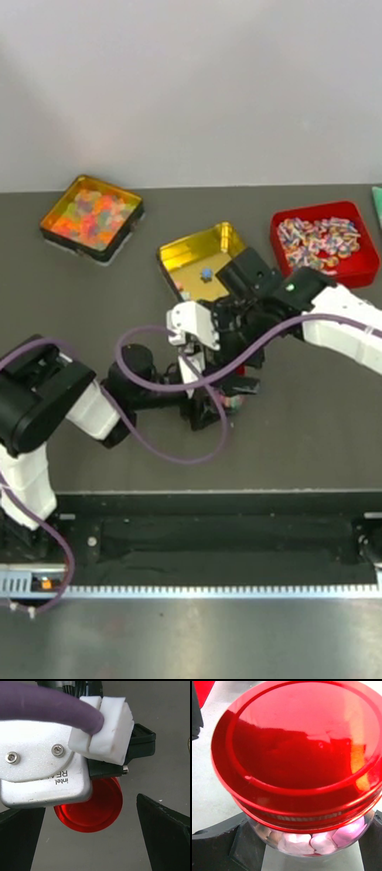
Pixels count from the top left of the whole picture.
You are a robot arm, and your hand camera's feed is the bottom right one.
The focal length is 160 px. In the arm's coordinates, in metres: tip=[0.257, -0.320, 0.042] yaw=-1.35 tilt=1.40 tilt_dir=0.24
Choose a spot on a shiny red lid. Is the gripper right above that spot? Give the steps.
Shiny red lid: pixel (305, 743)
Spot straight below the gripper: (312, 802)
Error right in the picture ≈ 0.006 m (as if seen from straight overhead; perspective puts the point's pixel left of the landing spot)
Error up in the picture ≈ -0.022 m (as if seen from straight overhead; perspective puts the point's pixel above the landing spot)
Picture right, in the arm's axes = (cos(yaw), sin(yaw)) = (cos(-1.35), sin(-1.35)) = (0.219, -0.976)
Picture up, in the arm's axes = (-sin(yaw), cos(yaw)) = (0.976, 0.219)
Move = error right * picture right + error up * picture up = 0.006 * (0.219, -0.976) + (-0.022) * (0.976, 0.219) = (-0.020, -0.011) m
New position = tip + move = (0.257, -0.320) + (-0.020, -0.011) = (0.237, -0.331) m
Length of the move = sqrt((-0.020)^2 + (-0.011)^2) = 0.023 m
Lined up (within 0.02 m)? 0.023 >= 0.02, so no
